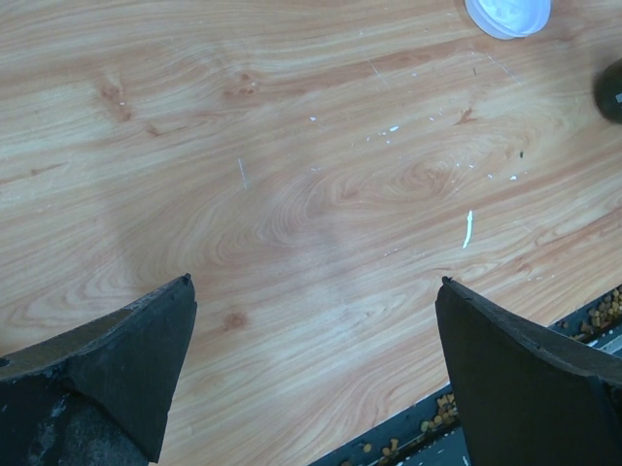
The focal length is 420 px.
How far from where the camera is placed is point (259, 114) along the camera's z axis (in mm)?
313

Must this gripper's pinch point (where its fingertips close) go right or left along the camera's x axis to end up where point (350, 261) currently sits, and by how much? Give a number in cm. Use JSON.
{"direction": "right", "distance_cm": 2.9}

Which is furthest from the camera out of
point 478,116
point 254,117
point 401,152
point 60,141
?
point 478,116

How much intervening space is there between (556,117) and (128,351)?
0.44 m

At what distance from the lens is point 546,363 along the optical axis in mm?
78

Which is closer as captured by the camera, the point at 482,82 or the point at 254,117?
the point at 254,117

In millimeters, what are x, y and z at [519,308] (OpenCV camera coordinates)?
(185, 67, 366)

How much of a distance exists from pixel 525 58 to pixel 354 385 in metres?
0.34

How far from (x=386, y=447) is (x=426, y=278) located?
0.459 ft

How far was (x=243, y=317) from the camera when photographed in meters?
0.29

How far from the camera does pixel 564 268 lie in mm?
386

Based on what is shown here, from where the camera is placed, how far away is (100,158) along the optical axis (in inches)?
10.93

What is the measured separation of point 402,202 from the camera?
34.2cm

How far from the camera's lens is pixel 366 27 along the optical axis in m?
0.35

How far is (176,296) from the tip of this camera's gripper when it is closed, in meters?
0.05

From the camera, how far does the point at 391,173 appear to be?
0.34 m

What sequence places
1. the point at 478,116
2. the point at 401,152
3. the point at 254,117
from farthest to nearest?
1. the point at 478,116
2. the point at 401,152
3. the point at 254,117

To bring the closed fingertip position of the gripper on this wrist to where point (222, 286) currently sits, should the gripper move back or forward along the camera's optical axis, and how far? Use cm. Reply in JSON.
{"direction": "forward", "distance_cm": 14.3}

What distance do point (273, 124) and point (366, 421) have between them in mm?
234

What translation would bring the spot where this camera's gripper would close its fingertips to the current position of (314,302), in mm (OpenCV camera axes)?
(1, 32, 161)

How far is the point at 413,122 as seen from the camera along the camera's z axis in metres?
0.35

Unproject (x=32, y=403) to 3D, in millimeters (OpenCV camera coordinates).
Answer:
(-42, 26, 64)

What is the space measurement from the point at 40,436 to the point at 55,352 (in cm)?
1.9

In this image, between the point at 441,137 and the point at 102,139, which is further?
the point at 441,137

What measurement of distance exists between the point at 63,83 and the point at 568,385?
1.035 feet

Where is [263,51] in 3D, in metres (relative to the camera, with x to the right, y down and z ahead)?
(-0.036, -0.137, 0.320)
